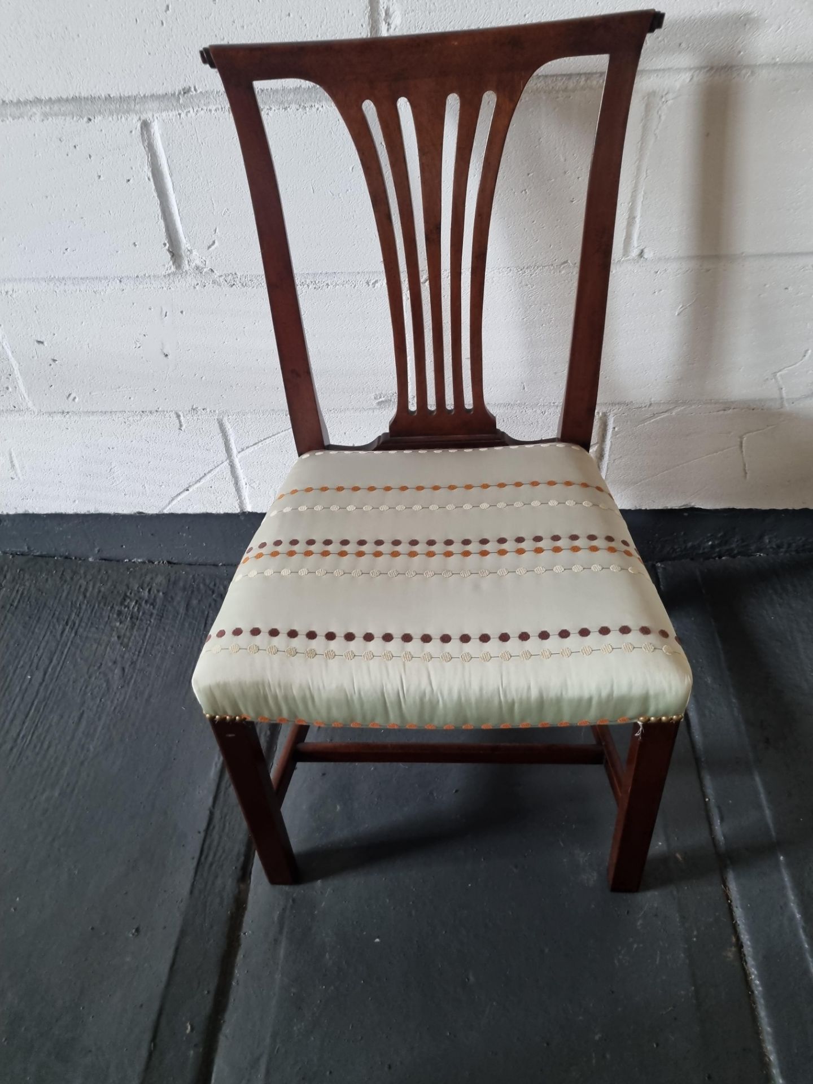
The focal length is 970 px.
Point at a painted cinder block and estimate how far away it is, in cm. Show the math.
Location: (346, 200)
Edge pixels: (176, 193), (632, 176)
Size in pixels = sqrt((632 - 176)^2 + (193 - 176)^2) = 456 px
Real size: about 59.8 cm
Distance = focal length * real size / size in pixels = 970 * 59.8 / 456 = 127.2 cm
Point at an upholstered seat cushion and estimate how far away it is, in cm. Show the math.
Location: (445, 599)
Edge pixels: (223, 604), (657, 599)
Size in pixels = sqrt((657 - 223)^2 + (604 - 599)^2) = 434 px
Real size: about 44.9 cm
Distance = focal length * real size / size in pixels = 970 * 44.9 / 434 = 100.4 cm
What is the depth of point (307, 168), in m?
1.259
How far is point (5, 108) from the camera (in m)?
1.254
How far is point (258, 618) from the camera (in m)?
1.004
